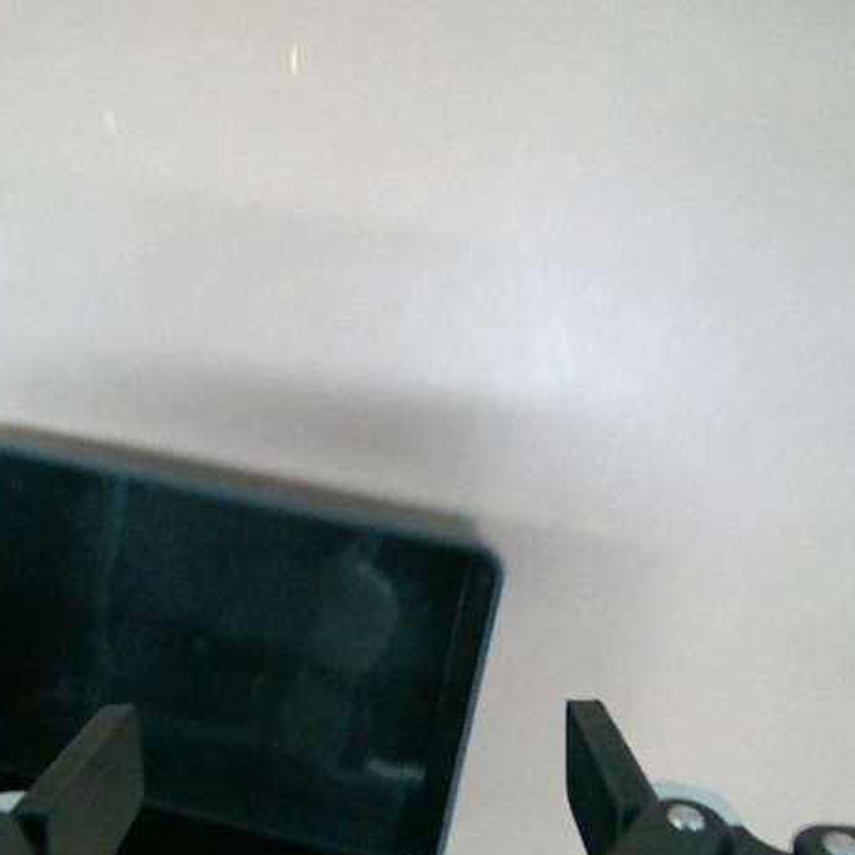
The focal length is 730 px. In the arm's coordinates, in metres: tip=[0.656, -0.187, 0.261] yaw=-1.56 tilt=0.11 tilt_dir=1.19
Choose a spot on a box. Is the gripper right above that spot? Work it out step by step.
Box: at (230, 598)
Going straight down, the gripper lands at: (427, 517)
Error right in the picture ≈ -0.123 m
Error up in the picture ≈ -0.051 m
Picture right, in the arm's axes = (cos(yaw), sin(yaw)) = (cos(-1.56), sin(-1.56)) = (0.011, -1.000)
Picture up, in the arm's axes = (-sin(yaw), cos(yaw)) = (1.000, 0.011)
Move = error right × picture right + error up × picture up = -0.123 × (0.011, -1.000) + (-0.051) × (1.000, 0.011) = (-0.052, 0.122) m
New position = tip + move = (0.656, -0.187) + (-0.052, 0.122) = (0.604, -0.065) m
Distance to move = √((-0.052)² + 0.122²) = 0.133 m
Lined up (within 0.02 m)? 0.133 ≥ 0.02, so no
